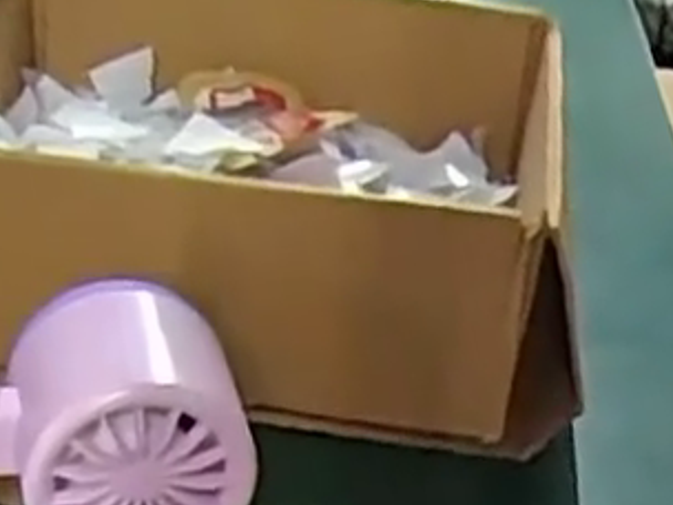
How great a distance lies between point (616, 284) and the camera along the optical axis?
0.506m

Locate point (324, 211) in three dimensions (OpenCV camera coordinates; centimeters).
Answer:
(-0.3, -1.1, 38.0)

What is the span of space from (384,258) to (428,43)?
0.209 meters

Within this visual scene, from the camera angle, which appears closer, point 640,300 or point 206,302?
point 206,302

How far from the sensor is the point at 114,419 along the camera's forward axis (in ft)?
1.072

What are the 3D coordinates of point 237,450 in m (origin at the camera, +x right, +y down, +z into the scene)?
(-0.023, 0.047, 0.336)

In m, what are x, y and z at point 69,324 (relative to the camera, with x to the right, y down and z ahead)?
(-0.066, 0.018, 0.353)

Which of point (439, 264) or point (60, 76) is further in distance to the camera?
point (60, 76)

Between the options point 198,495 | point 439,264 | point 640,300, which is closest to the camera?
point 198,495

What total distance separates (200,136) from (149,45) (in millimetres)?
83

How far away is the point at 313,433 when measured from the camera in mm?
411

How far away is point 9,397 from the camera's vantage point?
346mm

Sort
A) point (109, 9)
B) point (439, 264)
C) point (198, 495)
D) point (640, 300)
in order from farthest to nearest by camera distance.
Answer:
point (109, 9), point (640, 300), point (439, 264), point (198, 495)

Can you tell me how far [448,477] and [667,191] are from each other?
209 mm

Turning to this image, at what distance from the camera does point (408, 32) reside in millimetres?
573

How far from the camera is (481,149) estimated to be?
55.9 cm

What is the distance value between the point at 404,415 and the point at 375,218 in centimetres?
6.2

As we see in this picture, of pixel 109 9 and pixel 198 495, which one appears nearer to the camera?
pixel 198 495

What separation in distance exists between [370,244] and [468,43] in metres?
0.209

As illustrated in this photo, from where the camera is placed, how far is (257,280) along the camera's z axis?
0.396 meters

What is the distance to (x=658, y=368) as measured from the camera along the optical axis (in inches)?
18.23

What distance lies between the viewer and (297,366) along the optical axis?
40.5 cm

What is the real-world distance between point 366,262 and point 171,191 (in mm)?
55
